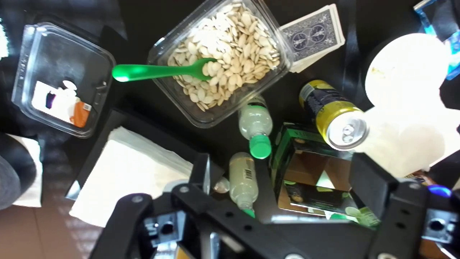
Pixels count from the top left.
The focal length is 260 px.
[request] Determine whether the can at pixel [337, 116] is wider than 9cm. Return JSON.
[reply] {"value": false}
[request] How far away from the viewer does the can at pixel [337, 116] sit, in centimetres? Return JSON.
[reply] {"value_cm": 32.3}
